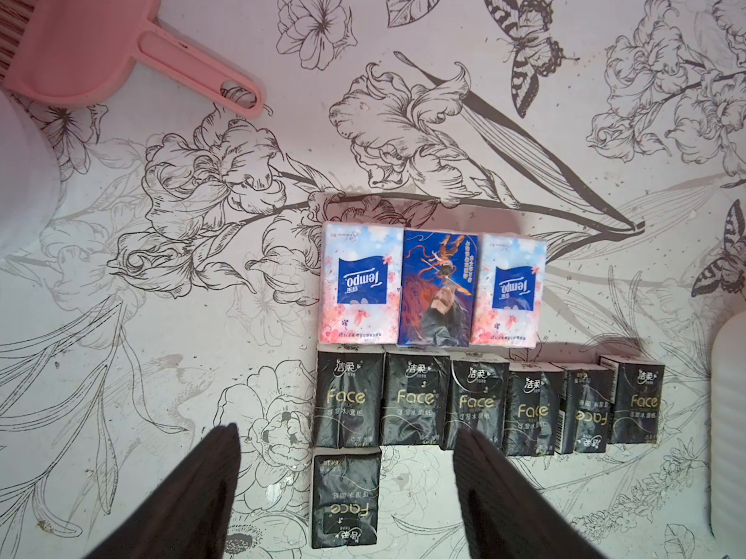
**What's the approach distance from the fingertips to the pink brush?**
~16.7cm

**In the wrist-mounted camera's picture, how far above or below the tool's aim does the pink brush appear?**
Up 11.3cm

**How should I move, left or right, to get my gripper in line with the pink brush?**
Left

